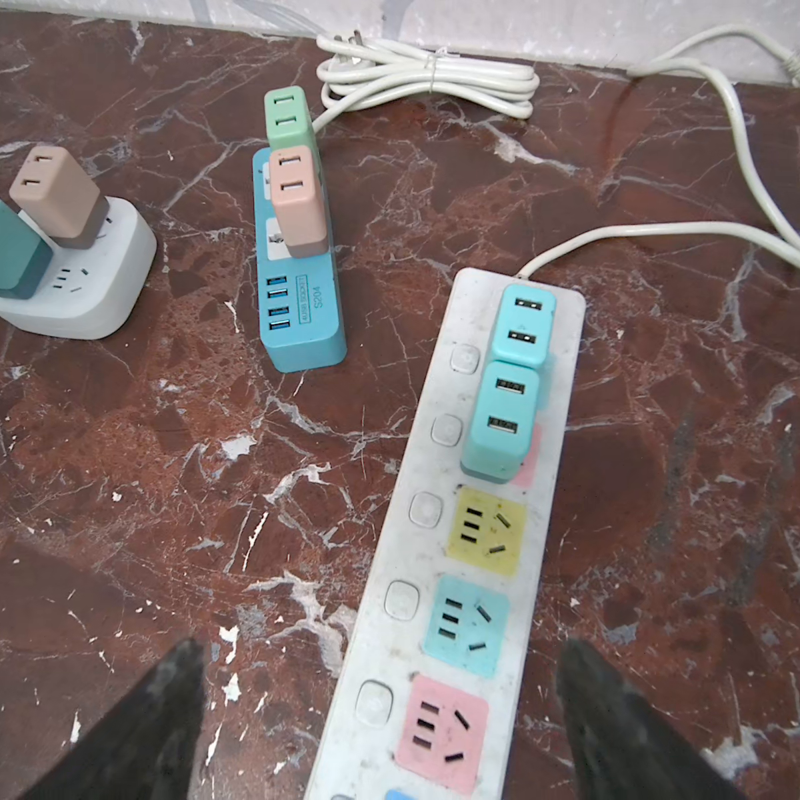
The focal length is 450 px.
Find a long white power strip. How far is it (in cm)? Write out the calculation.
Position in the image: (411, 554)
Edges: (382, 530), (540, 569)
Size in pixels = √((540 - 382)² + (569 - 530)²) = 163 px
True size ≈ 7.8 cm
Depth = focal length · true size / size in pixels = 450 · 7.8 / 163 = 21.5 cm
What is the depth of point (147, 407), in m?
0.30
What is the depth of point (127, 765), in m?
0.07
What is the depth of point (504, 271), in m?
0.32
